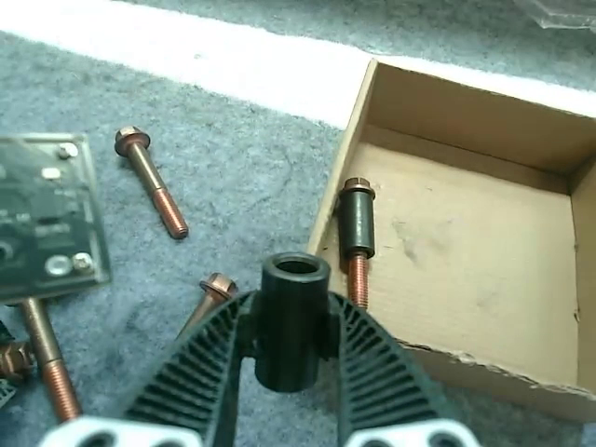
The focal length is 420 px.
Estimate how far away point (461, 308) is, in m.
0.221
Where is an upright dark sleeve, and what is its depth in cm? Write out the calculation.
Location: (295, 340)
Edge pixels: (290, 252), (290, 392)
Span in the image = 392 − 252 = 140 px
Physical span ≈ 3.9 cm
Distance = focal length × physical span ÷ span in the image = 420 × 3.9 ÷ 140 = 11.7 cm
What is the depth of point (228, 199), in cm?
24.3
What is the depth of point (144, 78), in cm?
28.5
